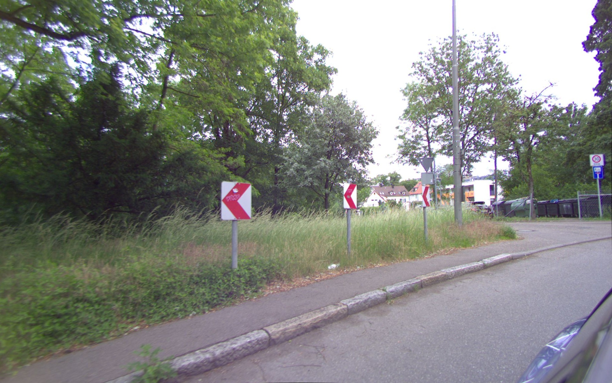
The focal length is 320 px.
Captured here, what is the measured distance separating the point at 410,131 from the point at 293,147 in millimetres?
22683

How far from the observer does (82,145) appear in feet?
25.3

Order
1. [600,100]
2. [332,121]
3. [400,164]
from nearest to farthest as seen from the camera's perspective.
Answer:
[332,121]
[600,100]
[400,164]

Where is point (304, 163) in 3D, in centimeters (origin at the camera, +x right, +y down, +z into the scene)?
(10, -103, 1416)

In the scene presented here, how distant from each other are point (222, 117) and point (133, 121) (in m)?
2.44

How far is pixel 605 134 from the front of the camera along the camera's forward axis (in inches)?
710

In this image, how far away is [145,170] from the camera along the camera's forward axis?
8.65 meters

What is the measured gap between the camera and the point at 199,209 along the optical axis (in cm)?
1969

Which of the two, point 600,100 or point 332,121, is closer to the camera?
point 332,121

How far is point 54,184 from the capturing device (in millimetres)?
7019

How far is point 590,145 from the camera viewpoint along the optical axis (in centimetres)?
1943

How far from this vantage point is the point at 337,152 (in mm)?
16701

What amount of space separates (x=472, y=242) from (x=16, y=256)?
31.9 feet

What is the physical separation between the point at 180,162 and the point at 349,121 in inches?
299

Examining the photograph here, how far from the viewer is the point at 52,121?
737 centimetres

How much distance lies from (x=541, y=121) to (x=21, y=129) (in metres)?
23.6

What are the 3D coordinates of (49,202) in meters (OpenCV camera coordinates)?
(-5.71, 0.31, 7.15)

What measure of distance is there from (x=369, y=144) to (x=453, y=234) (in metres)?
6.62

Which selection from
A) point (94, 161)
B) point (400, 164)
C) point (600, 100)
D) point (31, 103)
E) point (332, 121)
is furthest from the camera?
point (400, 164)

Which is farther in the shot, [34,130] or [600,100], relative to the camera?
[600,100]

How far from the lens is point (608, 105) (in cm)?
1794

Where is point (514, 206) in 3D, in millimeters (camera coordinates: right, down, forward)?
(15611, 1288, 23183)

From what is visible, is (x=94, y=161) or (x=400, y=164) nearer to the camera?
(x=94, y=161)
